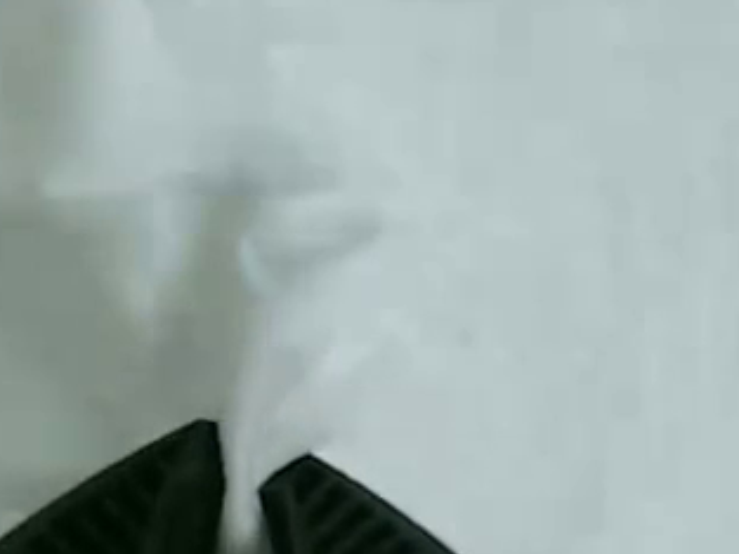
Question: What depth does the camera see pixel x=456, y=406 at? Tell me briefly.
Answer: 8.9 inches or so.

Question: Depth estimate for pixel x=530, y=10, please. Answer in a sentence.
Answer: I'd say 8.8 inches.

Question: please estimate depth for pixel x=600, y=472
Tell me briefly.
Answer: Roughly 9.0 inches from the viewpoint.

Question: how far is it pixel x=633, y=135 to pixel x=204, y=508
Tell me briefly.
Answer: 5.7 inches or so.

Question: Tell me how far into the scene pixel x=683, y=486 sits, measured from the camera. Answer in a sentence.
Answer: It's 9.1 inches away.

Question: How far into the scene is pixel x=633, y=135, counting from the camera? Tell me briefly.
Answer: Estimated at 8.9 inches.

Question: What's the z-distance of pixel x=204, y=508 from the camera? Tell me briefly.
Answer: 4.4 inches, roughly.

